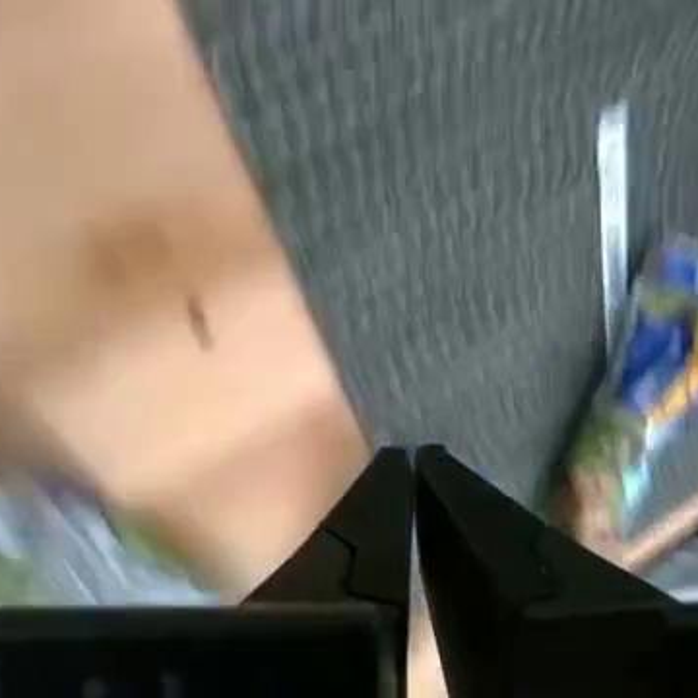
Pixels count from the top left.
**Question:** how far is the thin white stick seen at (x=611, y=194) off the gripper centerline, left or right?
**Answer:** About 6.2 cm to the right.

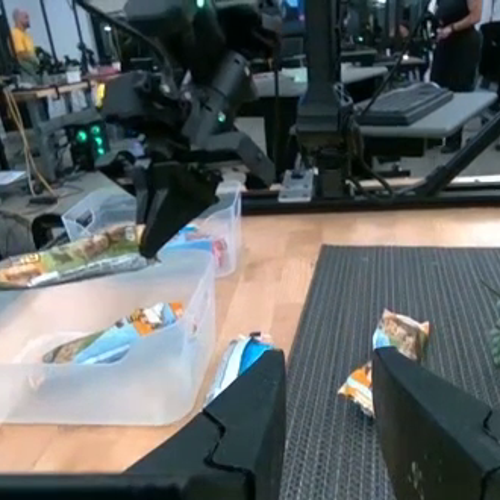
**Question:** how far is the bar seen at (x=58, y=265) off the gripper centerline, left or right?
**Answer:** About 17.4 cm to the left.

